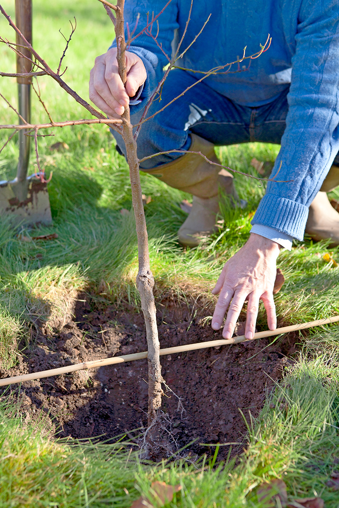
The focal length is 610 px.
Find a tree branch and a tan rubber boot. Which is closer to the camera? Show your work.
Tree branch: at (213, 163), depth ≈ 124.1 cm
Tan rubber boot: at (199, 187), depth ≈ 176.8 cm
Depths: 124.1 < 176.8
Closer to the camera: tree branch
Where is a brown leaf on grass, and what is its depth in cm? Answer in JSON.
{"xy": [37, 238], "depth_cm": 178.3}
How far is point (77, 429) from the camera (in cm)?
130.0
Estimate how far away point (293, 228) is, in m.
1.37
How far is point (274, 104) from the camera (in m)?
1.66
